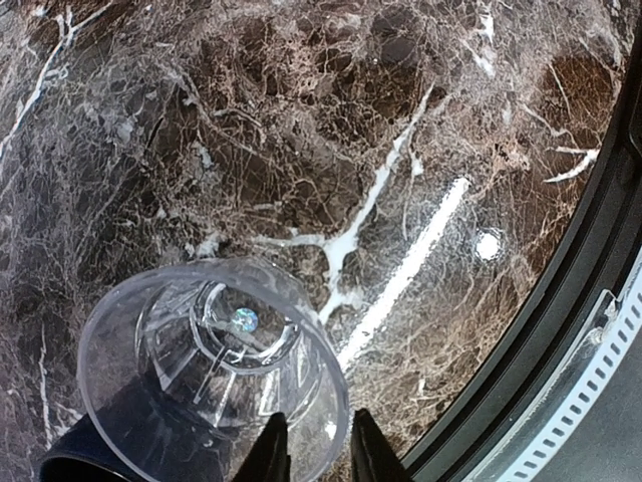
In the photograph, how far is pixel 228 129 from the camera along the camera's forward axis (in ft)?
0.54

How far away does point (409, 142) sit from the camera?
166 millimetres

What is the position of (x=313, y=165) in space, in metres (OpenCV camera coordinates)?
(0.001, -0.038, 0.167)

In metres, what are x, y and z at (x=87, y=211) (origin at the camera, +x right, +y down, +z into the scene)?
(-0.128, -0.018, 0.167)

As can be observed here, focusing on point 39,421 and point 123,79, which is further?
point 39,421

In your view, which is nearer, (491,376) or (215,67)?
(215,67)

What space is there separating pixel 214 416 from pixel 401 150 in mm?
164

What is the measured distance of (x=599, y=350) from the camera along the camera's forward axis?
0.18m

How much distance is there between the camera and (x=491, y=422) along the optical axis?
184mm

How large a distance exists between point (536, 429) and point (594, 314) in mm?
90

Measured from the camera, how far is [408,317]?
0.17 metres

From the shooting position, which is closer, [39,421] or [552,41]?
[552,41]

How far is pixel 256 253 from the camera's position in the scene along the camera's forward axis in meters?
0.17

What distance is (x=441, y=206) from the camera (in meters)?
0.17

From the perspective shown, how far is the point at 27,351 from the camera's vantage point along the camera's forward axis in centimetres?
17.6

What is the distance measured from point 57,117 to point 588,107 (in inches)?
13.26

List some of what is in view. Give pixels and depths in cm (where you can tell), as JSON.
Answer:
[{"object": "clear tumbler", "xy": [212, 373]}, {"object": "marble table", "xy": [302, 151], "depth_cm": 16.6}]

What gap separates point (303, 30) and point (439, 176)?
0.10 meters
